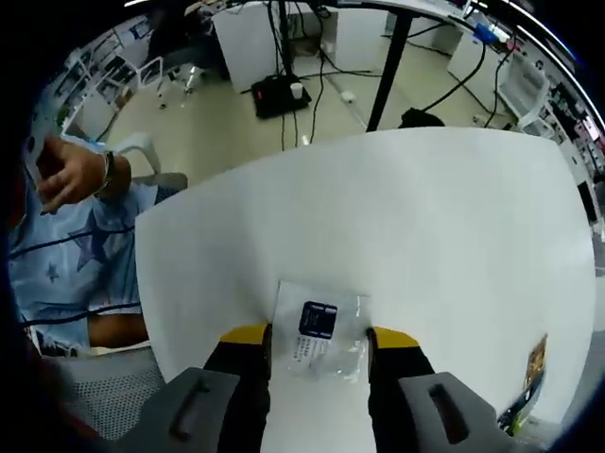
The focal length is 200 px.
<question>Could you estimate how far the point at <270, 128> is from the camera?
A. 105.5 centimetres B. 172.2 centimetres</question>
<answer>A. 105.5 centimetres</answer>
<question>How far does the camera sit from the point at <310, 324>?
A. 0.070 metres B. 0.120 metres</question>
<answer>B. 0.120 metres</answer>
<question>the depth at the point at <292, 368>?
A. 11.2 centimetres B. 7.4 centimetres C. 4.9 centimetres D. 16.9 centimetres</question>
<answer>A. 11.2 centimetres</answer>
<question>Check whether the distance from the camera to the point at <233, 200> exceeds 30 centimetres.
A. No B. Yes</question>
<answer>A. No</answer>
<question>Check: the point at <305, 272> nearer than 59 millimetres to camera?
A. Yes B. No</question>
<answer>B. No</answer>
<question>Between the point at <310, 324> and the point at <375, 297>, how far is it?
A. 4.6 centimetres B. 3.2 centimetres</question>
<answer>A. 4.6 centimetres</answer>
